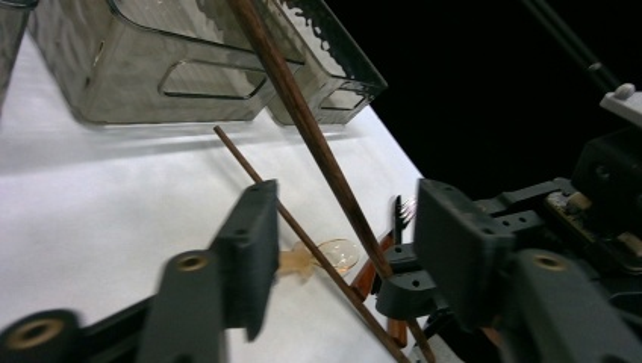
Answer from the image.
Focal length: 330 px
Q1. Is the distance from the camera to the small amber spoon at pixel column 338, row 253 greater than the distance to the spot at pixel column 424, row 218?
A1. Yes

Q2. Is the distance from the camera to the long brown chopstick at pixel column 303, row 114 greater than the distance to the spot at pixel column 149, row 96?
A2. No

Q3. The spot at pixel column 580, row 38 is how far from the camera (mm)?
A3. 868

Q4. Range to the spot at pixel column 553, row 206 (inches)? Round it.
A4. 6

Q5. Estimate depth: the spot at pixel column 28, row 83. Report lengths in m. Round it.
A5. 0.18

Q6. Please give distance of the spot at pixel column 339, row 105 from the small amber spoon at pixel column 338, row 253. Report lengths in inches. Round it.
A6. 7

